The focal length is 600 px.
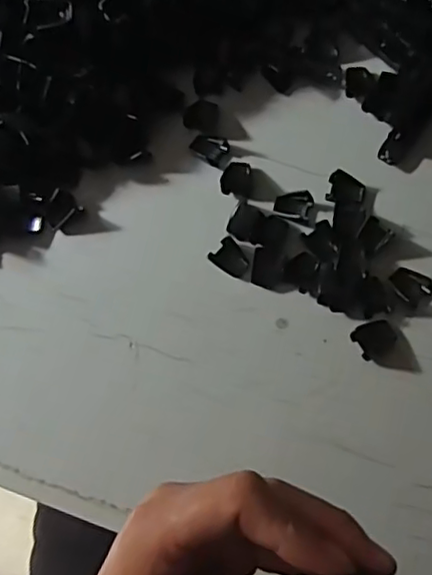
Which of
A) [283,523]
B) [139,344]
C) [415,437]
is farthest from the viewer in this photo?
[139,344]

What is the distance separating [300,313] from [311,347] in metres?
0.021

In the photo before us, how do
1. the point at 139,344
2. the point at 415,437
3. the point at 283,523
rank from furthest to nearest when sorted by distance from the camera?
the point at 139,344
the point at 415,437
the point at 283,523

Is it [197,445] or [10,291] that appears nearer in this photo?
[197,445]

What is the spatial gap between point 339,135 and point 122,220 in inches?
5.94

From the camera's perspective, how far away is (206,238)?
0.372 meters

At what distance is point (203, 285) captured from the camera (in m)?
0.367

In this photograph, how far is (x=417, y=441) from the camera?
33.1cm

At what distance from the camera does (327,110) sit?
0.392 m

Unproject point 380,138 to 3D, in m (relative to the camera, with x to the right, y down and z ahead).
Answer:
(0.105, -0.096, 0.375)

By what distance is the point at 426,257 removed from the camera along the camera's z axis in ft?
1.169

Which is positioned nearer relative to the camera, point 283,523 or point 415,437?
point 283,523

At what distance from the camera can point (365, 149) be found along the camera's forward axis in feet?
1.237

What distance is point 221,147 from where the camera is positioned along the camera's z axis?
0.388 meters

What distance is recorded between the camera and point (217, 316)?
364mm

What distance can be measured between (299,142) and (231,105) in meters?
0.053

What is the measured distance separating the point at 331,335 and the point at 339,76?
17.8 cm

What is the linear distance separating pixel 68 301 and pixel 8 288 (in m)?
0.039

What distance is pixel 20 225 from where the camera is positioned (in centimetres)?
38.6

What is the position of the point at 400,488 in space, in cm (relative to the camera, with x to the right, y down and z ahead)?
(9.9, 10.8, 32.5)

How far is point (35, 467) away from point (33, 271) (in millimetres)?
116

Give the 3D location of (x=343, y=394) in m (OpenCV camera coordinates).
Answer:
(0.072, 0.060, 0.341)

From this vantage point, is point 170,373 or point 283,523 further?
point 170,373
